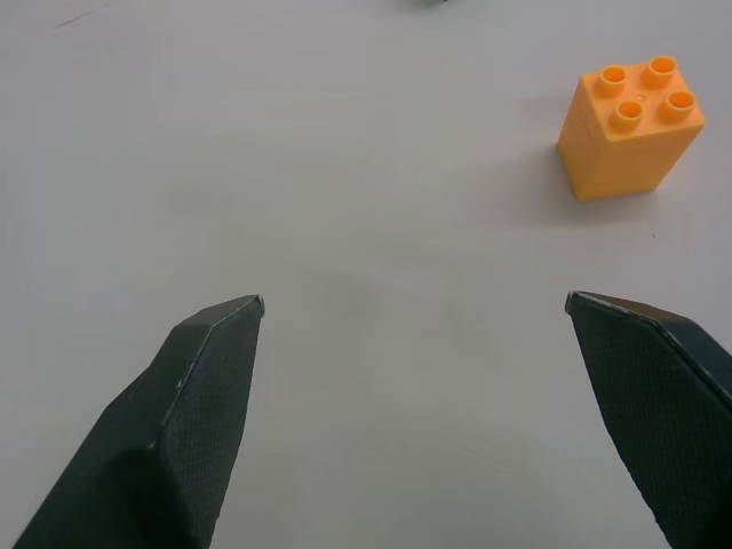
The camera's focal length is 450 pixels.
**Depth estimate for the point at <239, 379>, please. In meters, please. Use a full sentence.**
In this image, the depth of the point at <239, 379> is roughly 0.08 metres.

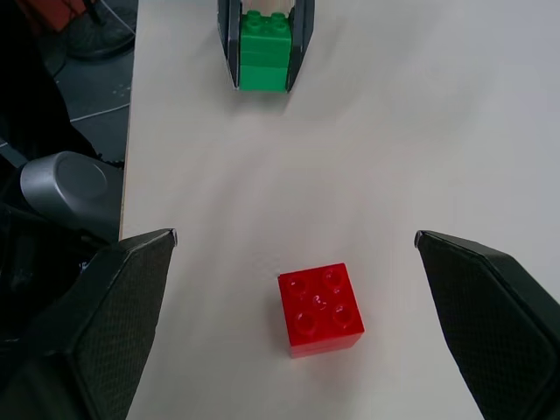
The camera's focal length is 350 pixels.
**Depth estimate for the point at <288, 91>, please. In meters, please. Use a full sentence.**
In this image, the depth of the point at <288, 91> is roughly 0.23 metres.

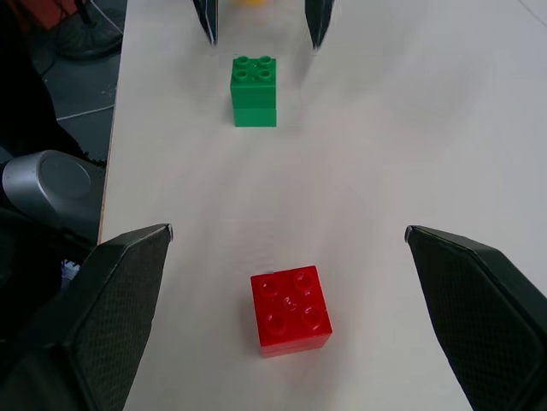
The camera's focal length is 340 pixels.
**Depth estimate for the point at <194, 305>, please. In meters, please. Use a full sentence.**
In this image, the depth of the point at <194, 305> is roughly 0.17 metres.

